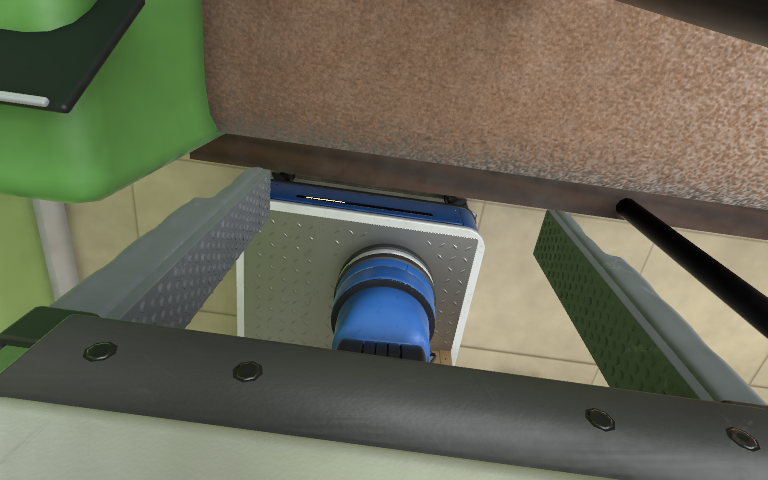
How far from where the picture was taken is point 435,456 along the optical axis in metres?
0.061

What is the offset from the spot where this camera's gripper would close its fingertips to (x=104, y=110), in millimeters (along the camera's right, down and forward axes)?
(-242, -94, 154)

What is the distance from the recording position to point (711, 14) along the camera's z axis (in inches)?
5.27

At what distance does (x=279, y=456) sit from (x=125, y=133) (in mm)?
421

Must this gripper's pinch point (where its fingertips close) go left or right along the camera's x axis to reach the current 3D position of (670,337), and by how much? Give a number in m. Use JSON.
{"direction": "right", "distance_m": 0.066}

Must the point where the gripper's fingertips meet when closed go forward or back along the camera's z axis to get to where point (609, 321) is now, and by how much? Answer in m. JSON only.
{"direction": "back", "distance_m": 0.070}

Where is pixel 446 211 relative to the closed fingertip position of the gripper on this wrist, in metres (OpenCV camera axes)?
(0.132, -0.052, 0.782)

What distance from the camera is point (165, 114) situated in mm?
458

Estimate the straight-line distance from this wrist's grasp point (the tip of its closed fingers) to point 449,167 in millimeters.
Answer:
725

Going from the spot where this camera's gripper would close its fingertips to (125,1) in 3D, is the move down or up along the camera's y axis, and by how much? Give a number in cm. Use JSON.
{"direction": "up", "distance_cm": 17.2}

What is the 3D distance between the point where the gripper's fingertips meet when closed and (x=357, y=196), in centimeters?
80.2

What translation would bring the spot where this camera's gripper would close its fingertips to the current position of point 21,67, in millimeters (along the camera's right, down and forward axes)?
(-253, -103, 85)

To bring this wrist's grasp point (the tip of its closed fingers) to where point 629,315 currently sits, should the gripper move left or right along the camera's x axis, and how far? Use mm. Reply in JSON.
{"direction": "right", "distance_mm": 62}

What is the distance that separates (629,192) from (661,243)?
0.187 metres

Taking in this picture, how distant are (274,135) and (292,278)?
1.483 ft

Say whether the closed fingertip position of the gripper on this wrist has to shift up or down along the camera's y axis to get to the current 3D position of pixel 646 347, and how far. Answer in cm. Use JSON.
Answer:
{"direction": "down", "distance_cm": 4.2}

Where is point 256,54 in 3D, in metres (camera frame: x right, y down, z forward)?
(-0.153, -0.223, 0.524)

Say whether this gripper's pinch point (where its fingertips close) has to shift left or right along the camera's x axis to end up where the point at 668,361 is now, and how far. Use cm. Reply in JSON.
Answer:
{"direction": "right", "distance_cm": 6.1}

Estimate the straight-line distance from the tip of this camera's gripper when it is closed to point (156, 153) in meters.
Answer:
0.354

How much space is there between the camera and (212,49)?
1.720 feet
